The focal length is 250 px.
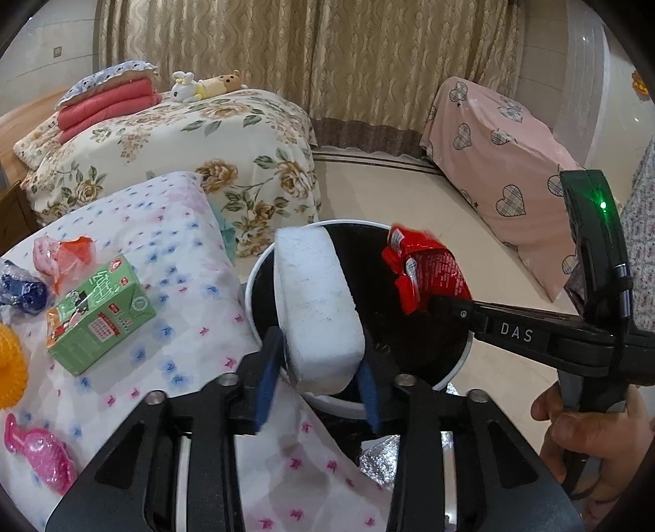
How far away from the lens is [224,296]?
0.168 meters

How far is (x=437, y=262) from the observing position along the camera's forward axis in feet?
0.560

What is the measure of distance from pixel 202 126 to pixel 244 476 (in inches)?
34.07

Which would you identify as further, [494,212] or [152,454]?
[494,212]

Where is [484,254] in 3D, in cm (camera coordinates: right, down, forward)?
(84.1, -7.3, 105.4)

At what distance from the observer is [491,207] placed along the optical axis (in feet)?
3.828

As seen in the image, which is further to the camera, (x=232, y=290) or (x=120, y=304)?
(x=232, y=290)

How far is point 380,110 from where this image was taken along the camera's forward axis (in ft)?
5.293

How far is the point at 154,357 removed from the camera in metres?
0.129

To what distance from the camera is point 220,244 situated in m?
0.240

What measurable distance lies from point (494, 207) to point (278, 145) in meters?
1.214

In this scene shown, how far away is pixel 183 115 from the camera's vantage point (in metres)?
0.691

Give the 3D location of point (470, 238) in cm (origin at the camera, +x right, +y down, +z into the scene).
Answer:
(80.4, -15.7, 113.1)

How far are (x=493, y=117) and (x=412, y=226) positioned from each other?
0.955 m

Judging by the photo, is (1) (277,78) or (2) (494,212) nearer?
(2) (494,212)

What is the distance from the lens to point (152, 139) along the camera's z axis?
0.646m

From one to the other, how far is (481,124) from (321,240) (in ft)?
5.414

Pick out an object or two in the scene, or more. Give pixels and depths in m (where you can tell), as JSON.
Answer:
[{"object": "orange ball", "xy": [10, 368]}, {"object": "blue wrapper", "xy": [19, 287]}, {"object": "green carton", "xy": [98, 315]}, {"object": "bin", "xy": [459, 364], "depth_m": 0.157}, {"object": "white foam block", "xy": [315, 315], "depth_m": 0.096}, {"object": "flowered bed", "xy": [197, 139], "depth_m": 0.670}]
